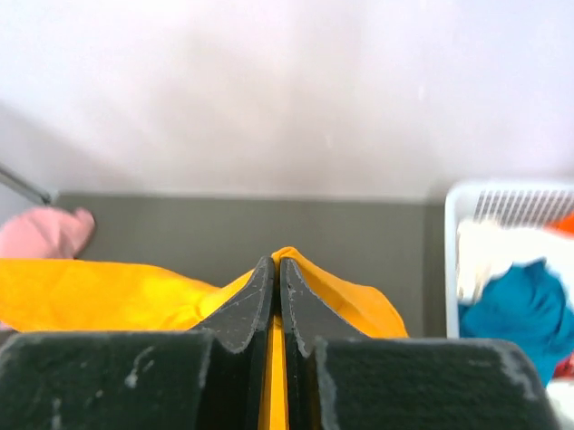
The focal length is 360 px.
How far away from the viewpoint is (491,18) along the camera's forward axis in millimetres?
350

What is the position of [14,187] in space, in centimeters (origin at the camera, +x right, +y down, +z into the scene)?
(-65.8, -6.6, 84.7)

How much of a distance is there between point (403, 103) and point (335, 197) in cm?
26.7

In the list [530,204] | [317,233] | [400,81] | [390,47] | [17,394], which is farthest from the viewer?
[317,233]

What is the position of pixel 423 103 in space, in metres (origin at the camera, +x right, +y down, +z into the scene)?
(0.177, -0.145, 0.459)

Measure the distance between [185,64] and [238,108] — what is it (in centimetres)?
9.4

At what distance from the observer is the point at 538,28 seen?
35.1cm

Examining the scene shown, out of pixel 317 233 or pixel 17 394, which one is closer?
pixel 17 394

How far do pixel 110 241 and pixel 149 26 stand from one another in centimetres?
50.6

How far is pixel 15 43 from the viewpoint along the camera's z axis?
48.2 centimetres

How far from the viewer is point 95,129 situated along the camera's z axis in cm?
62.8

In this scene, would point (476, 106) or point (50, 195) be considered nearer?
point (476, 106)

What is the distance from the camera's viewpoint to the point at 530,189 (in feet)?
1.695

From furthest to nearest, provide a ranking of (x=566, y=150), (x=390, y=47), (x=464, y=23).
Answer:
(x=566, y=150) → (x=390, y=47) → (x=464, y=23)

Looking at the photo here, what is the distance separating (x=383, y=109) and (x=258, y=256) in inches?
13.73

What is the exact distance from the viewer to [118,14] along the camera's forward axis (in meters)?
0.416

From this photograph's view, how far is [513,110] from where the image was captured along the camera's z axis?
444 millimetres

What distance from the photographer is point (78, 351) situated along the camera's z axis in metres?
0.032

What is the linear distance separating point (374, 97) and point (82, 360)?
18.95 inches

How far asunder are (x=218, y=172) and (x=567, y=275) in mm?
564

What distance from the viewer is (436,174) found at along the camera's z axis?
1.913ft

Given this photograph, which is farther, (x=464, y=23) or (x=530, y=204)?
(x=530, y=204)

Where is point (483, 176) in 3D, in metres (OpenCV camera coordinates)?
(0.316, -0.063, 0.566)
